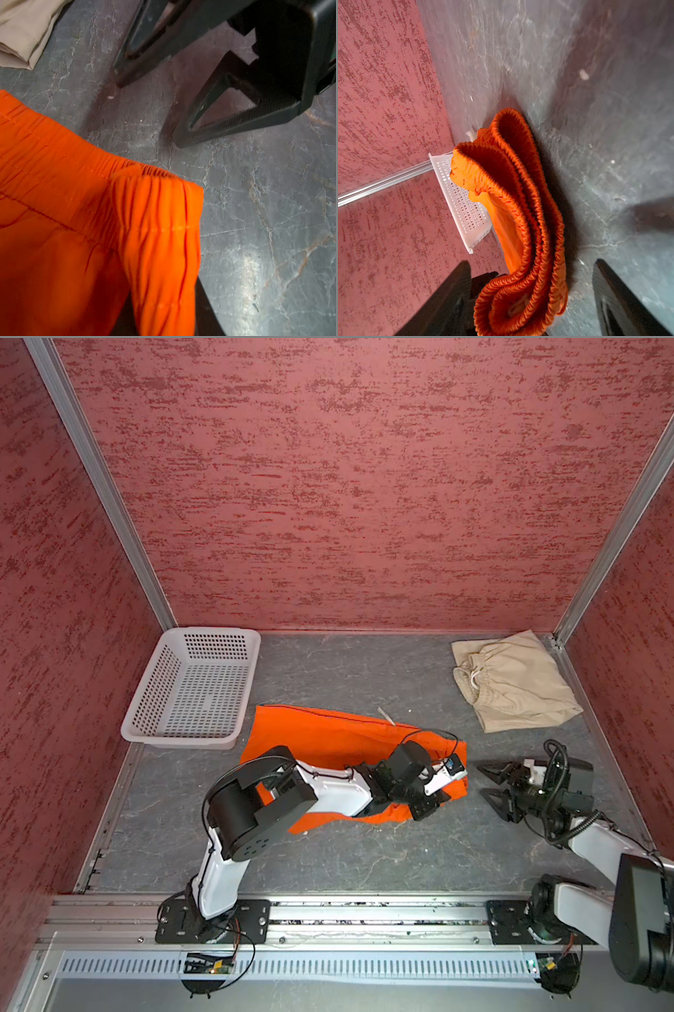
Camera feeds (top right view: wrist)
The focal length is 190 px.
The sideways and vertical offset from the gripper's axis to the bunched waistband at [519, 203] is 0.005 metres to the left and 0.005 metres up.
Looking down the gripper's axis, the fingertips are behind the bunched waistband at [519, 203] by 0.043 metres.
